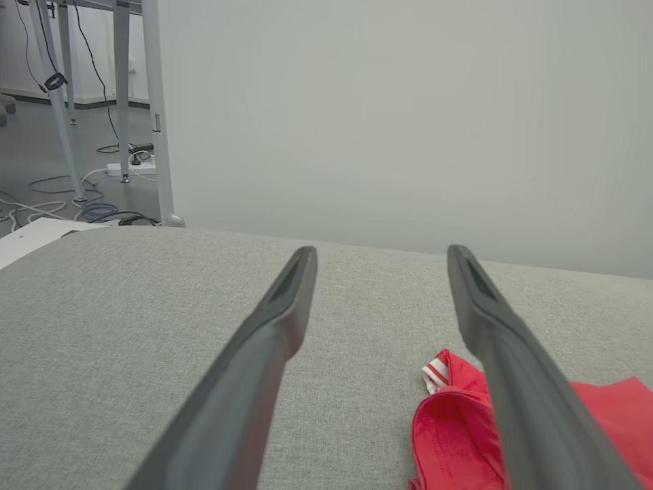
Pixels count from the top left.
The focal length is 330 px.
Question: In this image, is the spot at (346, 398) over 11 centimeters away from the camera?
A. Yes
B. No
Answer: A

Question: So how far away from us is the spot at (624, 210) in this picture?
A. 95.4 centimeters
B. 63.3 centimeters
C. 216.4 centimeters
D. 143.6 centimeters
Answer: B

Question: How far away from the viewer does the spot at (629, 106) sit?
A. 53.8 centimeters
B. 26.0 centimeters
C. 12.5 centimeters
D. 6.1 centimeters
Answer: A

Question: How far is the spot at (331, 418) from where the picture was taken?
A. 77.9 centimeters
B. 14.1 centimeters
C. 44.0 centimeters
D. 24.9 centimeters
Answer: D

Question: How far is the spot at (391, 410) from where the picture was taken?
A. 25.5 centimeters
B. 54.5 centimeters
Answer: A

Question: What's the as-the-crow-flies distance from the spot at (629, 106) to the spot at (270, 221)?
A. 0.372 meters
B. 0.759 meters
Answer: B

